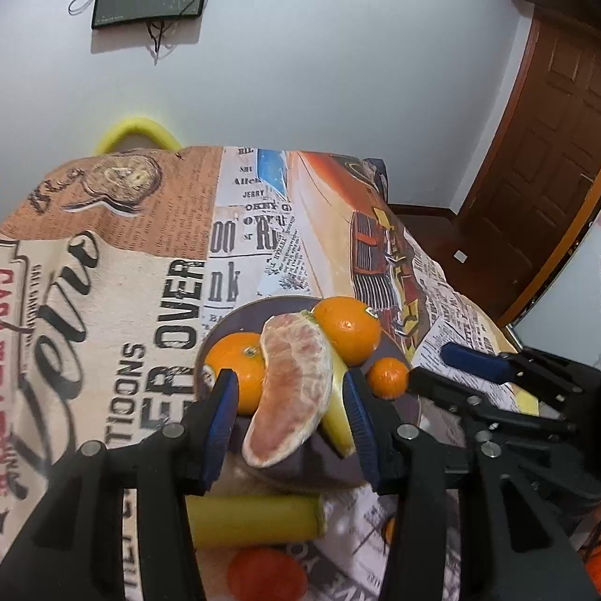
Q: Left or right: which way does the peeled grapefruit segment at pixel (296, 393) travel to reach the cloth at pixel (76, 323) in this shot?
A: left
Q: Which vertical direction in the frame gets the dark round plate at pixel (314, 469) over to the cloth at pixel (76, 323)?
A: up
Q: Which direction, right or left, gets the dark round plate at pixel (314, 469) over to the cloth at pixel (76, 323)?
A: left
Q: For the cloth at pixel (76, 323) to end up at the orange at pixel (350, 325), does it shift right or left?
A: right
Q: With respect to the image's vertical axis, is the dark round plate at pixel (314, 469) displaced down or up from the orange at pixel (350, 325)?
A: down
Q: Is the peeled grapefruit segment at pixel (296, 393) wider than a width of 6.8cm? Return a boolean.
A: false
